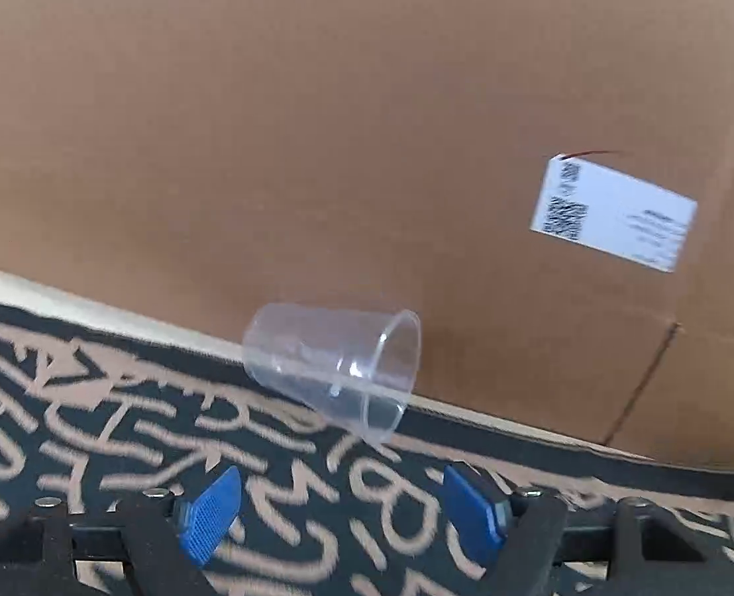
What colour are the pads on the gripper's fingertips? The pads on the gripper's fingertips are blue.
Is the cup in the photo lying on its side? Yes, it is.
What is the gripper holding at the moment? Nothing, it's empty.
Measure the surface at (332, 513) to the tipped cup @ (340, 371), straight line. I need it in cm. 6.5 cm
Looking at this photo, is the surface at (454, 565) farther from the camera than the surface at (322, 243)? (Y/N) N
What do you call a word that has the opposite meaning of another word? An antonym.
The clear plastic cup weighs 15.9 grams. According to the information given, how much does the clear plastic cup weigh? The clear plastic cup weighs 15.9 grams.
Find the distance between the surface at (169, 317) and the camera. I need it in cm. 26.5 cm
